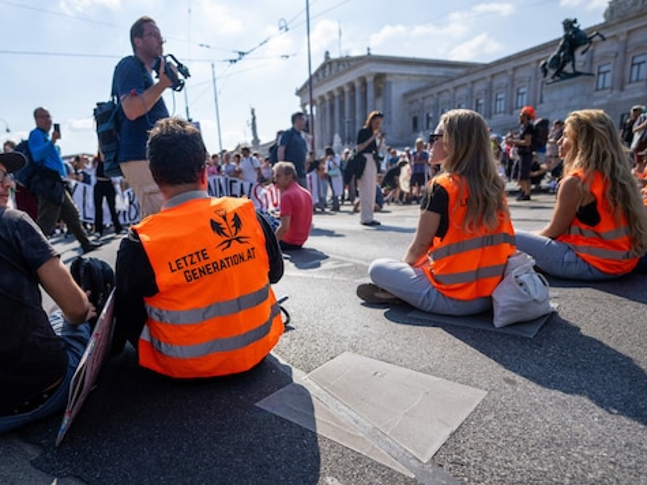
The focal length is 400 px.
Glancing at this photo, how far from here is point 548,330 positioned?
102 inches

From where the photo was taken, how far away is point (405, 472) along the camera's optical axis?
141 cm

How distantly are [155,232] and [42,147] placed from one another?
4.95 metres

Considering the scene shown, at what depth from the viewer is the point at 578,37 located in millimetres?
19333

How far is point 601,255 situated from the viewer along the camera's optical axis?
11.3 ft

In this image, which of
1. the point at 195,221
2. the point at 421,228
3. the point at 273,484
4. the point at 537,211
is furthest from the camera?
the point at 537,211

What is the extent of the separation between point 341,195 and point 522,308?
44.9 ft

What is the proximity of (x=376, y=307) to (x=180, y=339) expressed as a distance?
5.65 feet

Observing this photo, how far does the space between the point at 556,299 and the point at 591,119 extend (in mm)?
1479

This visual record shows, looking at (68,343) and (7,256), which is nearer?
(7,256)

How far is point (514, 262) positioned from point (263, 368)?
1.76 m

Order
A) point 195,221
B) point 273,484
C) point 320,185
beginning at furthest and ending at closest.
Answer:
point 320,185 → point 195,221 → point 273,484

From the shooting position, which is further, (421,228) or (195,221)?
(421,228)

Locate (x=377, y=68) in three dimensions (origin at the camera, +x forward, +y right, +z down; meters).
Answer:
(58.30, 7.72, -25.12)

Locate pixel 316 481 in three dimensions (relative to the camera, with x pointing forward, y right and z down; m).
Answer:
(1.38, -0.03, 0.83)

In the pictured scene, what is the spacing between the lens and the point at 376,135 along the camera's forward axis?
7.73 meters

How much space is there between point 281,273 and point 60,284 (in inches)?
43.6

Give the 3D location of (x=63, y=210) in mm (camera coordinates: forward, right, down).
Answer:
(5802, -3971, -489)

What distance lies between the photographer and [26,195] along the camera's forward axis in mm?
5984

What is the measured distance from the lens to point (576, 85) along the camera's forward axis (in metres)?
13.8

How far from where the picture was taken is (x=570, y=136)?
3.46 metres

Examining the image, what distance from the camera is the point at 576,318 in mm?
2754

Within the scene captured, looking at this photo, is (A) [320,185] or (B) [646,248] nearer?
(B) [646,248]
